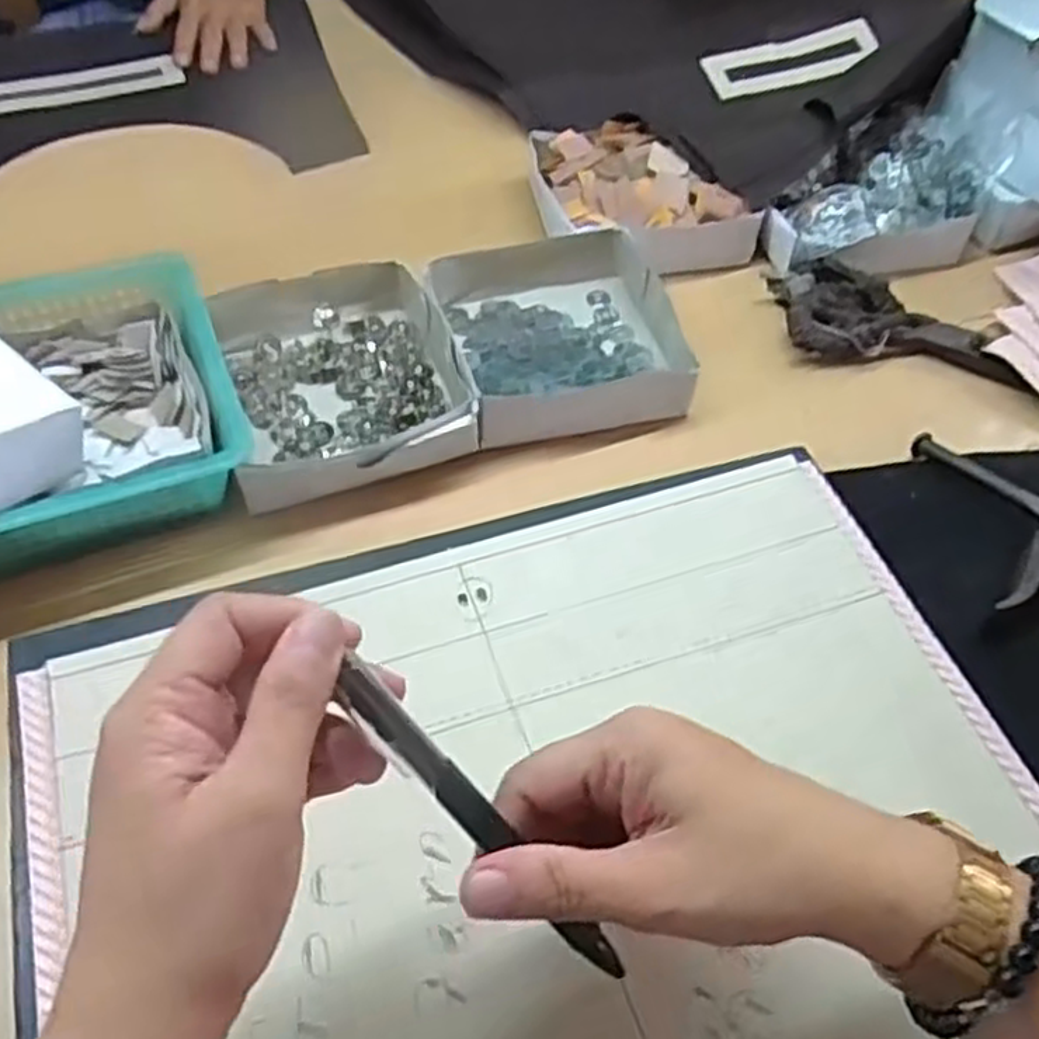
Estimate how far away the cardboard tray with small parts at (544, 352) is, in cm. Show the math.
Endpoints: (456, 354), (676, 316)
Real size ~ 13.7 cm
Size in pixels = sqrt((676 - 456)**2 + (354 - 316)**2) = 223 px
Focal length ~ 950 px
Depth = focal length * real size / size in pixels = 950 * 13.7 / 223 = 58.4 cm
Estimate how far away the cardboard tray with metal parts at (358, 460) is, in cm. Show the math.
Endpoints: (235, 472), (477, 406)
Real size ~ 14.3 cm
Size in pixels = sqrt((477 - 235)**2 + (472 - 406)**2) = 251 px
Depth = focal length * real size / size in pixels = 950 * 14.3 / 251 = 54.1 cm
